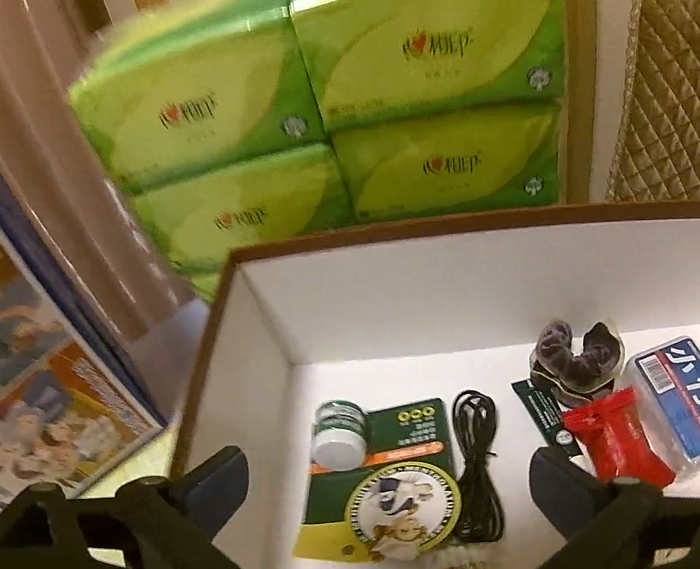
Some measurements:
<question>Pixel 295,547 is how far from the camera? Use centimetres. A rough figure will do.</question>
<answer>25 cm</answer>
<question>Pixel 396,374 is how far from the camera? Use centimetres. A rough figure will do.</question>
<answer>35 cm</answer>
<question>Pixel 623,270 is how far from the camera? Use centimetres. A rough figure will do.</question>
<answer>29 cm</answer>
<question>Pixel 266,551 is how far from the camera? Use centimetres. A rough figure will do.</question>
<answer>27 cm</answer>
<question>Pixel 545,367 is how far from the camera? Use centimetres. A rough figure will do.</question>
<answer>29 cm</answer>
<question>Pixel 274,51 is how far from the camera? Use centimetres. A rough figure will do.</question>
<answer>23 cm</answer>
